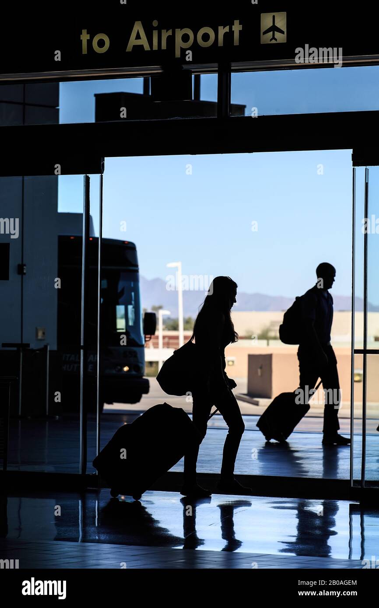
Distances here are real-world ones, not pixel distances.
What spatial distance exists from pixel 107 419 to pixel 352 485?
889 cm

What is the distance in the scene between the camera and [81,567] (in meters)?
5.25

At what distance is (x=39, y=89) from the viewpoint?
9.49 metres

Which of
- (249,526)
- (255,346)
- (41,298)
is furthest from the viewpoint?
(255,346)

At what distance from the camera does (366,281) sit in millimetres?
8227

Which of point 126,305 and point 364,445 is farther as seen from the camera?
point 126,305

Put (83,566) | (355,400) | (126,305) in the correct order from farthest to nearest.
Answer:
(355,400) → (126,305) → (83,566)

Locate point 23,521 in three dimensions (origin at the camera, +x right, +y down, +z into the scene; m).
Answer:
(-1.23, 1.61, 7.09)

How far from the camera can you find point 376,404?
8750mm

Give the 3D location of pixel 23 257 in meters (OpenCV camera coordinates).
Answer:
(-1.75, -0.49, 10.17)

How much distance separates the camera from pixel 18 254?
1005 cm

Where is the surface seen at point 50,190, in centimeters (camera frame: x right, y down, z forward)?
(-173, -141, 1199)

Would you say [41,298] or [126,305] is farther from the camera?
[126,305]

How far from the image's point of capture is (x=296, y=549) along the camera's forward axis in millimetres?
6047

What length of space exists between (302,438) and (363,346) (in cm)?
539

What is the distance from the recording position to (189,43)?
8500mm

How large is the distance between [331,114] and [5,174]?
3169 millimetres

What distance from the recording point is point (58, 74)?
9.14 m

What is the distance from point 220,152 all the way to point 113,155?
1022mm

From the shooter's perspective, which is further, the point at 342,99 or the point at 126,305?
the point at 126,305

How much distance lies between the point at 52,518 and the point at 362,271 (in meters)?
3.30

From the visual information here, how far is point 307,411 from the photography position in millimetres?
12281
